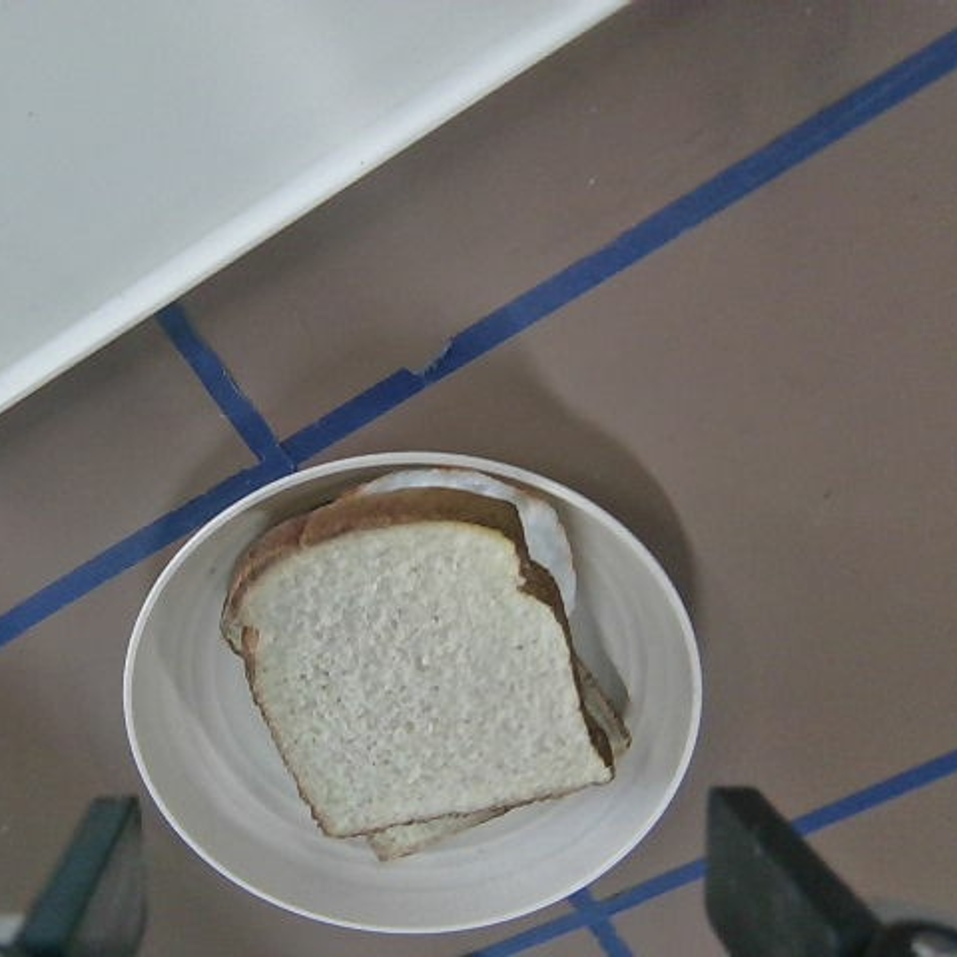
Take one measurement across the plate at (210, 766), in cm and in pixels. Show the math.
Physical size ≈ 19.6 cm
Edges: (124, 692), (700, 692)
Apparent size = 700 - 124 = 576 px
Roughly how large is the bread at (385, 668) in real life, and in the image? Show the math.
Physical size ≈ 10.2 cm
Edges: (262, 709), (563, 610)
Apparent size = √((563 - 262)² + (709 - 610)²) = 317 px
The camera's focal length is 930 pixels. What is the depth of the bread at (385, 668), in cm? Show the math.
Depth = focal length · physical size / apparent size = 930 · 10.2 / 317 = 29.9 cm
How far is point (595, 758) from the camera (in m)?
0.307
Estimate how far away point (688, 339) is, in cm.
29.2
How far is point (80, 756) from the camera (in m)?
0.370
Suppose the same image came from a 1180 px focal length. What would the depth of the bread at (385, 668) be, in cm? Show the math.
Depth = focal length · physical size / apparent size = 1180 · 10.2 / 317 = 38.0 cm
